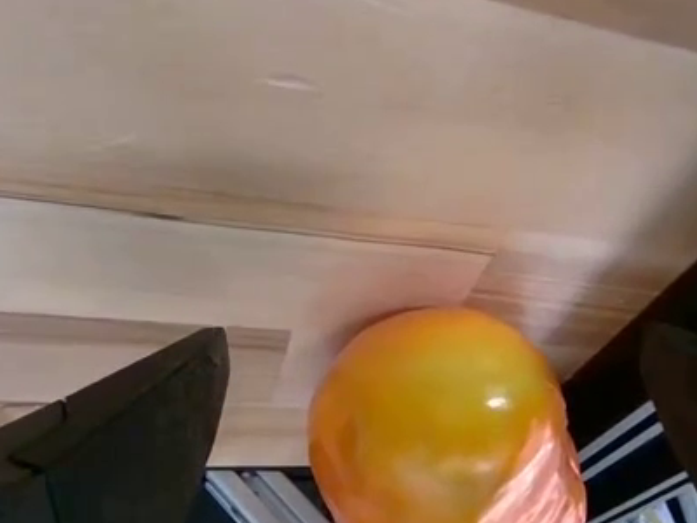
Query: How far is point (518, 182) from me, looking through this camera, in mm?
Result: 106
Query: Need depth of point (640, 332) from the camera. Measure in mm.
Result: 148
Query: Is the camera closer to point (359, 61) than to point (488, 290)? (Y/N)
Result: Y
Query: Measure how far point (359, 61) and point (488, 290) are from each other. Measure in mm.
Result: 73
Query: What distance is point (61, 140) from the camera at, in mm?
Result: 89
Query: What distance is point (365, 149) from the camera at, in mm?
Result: 96
